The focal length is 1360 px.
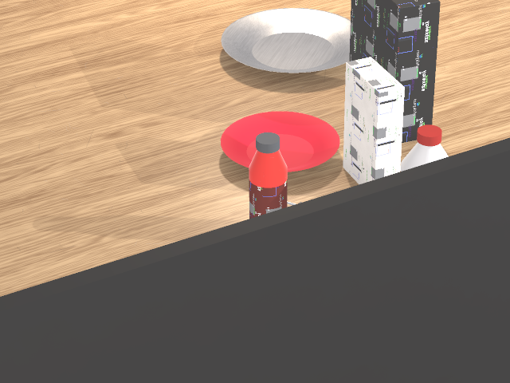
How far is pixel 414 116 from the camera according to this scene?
194.1 centimetres

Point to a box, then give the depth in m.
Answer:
[401,50], 1.875 m

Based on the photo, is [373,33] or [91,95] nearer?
[373,33]

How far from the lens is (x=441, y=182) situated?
135.3 cm

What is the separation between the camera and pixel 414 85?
1.914m

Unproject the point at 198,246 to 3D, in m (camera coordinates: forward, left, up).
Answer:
(1.243, 0.052, -0.051)

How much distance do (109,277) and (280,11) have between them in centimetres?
115.2

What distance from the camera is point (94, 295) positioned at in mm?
1208

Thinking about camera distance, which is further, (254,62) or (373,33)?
(254,62)

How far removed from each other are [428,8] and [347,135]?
0.672 ft

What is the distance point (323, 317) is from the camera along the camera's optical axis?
136.5cm

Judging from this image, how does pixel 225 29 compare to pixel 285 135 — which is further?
pixel 225 29

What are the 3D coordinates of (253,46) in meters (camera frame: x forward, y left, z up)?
(2.213, 0.003, 0.235)

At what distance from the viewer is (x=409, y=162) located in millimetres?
1673

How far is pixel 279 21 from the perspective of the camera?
2.270 meters

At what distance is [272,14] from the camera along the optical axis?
227.5cm

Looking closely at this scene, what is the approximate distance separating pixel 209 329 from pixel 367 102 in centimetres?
57.6

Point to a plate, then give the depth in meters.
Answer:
[289,40], 2.231 meters

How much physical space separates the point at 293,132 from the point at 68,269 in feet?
1.427
